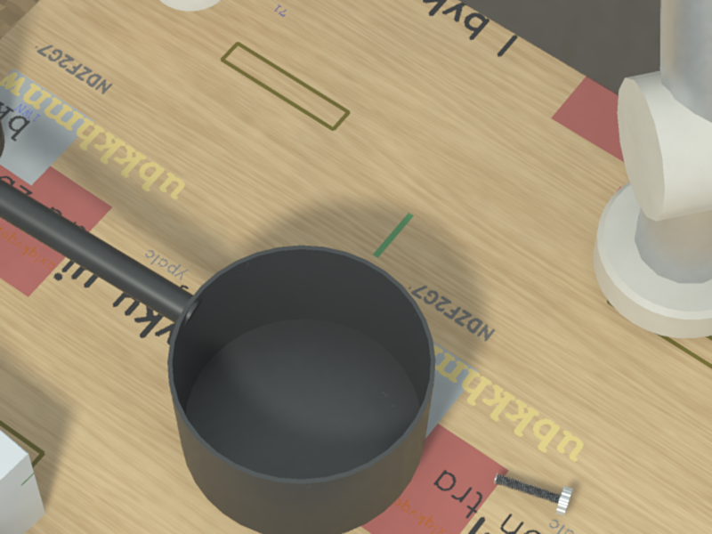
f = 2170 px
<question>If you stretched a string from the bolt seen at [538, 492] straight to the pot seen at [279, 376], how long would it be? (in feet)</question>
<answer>about 0.6 ft</answer>
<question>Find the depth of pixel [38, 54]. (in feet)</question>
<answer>about 5.3 ft</answer>
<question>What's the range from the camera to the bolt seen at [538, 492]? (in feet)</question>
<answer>about 4.7 ft</answer>
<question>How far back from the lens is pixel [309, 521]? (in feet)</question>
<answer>about 4.6 ft</answer>
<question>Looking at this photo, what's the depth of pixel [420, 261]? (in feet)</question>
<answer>about 5.0 ft</answer>
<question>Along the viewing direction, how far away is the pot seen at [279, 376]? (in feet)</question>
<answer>about 4.8 ft</answer>
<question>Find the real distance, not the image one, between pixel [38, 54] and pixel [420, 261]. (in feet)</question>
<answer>about 1.1 ft</answer>
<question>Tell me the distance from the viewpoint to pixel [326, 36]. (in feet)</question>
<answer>about 5.3 ft</answer>
